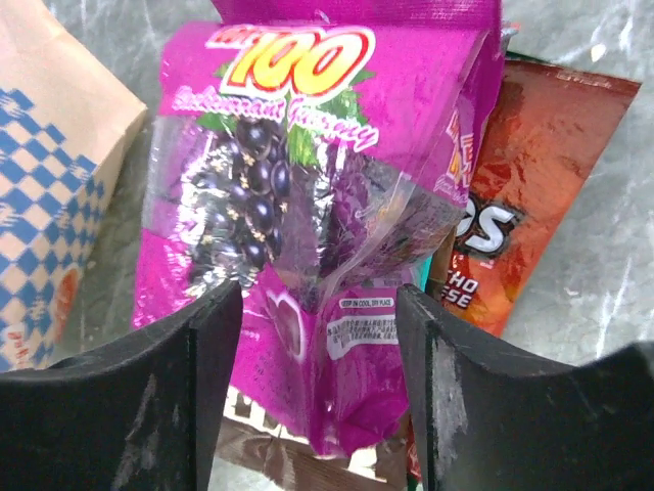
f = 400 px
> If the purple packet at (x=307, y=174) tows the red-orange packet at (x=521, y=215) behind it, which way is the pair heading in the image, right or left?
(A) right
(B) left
B
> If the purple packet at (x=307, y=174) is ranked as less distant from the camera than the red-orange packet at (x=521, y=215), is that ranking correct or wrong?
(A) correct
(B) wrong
A
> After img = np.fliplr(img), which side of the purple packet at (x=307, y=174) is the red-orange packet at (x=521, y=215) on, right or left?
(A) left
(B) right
A
